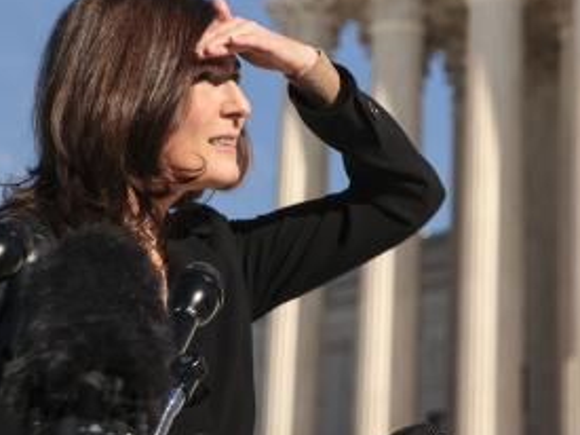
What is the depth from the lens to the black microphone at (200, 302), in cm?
292.6
